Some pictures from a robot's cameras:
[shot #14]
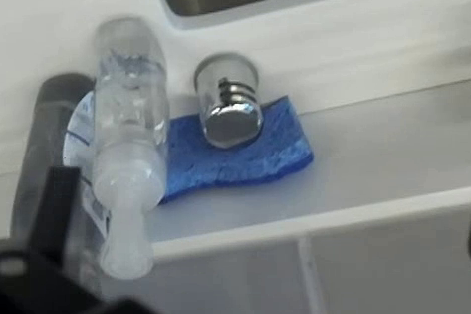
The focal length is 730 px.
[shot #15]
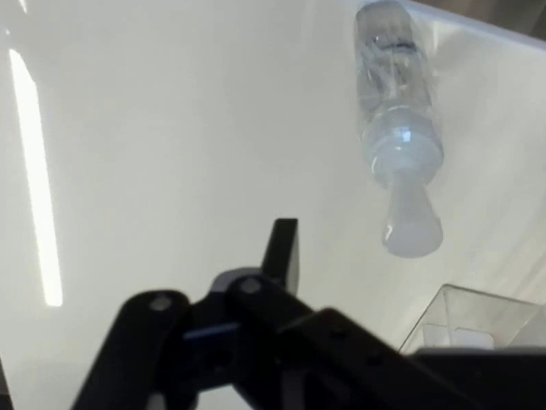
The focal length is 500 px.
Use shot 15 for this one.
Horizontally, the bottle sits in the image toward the right.
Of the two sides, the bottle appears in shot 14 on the left.
